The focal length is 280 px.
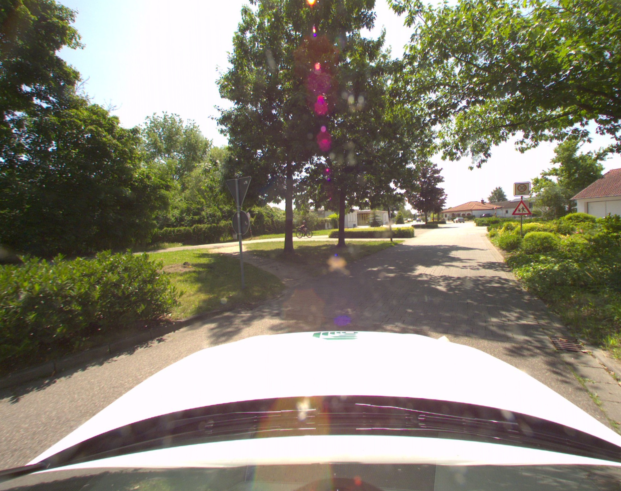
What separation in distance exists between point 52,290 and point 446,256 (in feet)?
36.7

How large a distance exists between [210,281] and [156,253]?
30.2 feet

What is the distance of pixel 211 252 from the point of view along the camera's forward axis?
15.9 metres

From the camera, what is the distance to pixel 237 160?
1096cm

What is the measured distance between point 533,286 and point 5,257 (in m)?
19.7

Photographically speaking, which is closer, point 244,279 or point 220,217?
point 244,279

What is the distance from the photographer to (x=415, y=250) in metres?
13.1

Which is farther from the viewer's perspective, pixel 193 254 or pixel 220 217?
pixel 220 217

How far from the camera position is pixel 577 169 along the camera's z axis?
25928mm

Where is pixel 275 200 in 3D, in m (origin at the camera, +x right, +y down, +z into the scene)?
(-1.84, -2.38, 15.09)

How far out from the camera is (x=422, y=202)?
40809 mm

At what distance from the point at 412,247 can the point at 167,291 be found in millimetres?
12769

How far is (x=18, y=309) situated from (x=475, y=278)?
27.5 ft

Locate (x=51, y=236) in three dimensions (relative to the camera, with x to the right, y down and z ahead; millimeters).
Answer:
(-12016, -478, 14051)

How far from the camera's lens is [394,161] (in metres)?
13.8

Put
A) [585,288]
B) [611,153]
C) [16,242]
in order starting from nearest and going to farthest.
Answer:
[585,288] → [611,153] → [16,242]

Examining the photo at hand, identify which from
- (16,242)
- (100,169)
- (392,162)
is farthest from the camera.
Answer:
(100,169)

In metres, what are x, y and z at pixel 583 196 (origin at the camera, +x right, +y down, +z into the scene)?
(24.01, -4.20, 22.53)

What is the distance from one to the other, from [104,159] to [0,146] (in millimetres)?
3745

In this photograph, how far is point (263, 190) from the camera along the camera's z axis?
11.7 meters

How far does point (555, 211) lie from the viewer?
2730 centimetres

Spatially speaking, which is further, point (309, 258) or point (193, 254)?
point (193, 254)

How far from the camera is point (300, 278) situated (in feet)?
27.4
